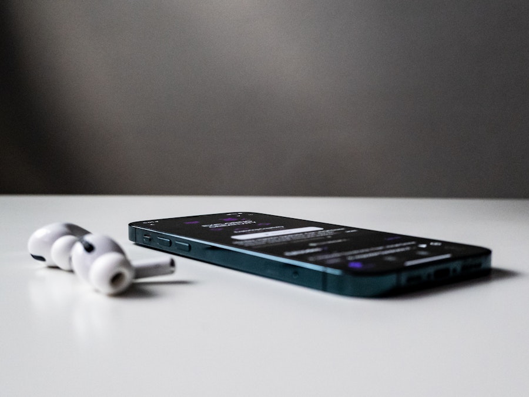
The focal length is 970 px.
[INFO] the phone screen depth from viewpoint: 381 millimeters
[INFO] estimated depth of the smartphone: 353 millimeters
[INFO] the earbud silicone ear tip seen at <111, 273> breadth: 15 millimeters
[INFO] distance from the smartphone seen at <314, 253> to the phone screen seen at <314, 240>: 28 millimeters
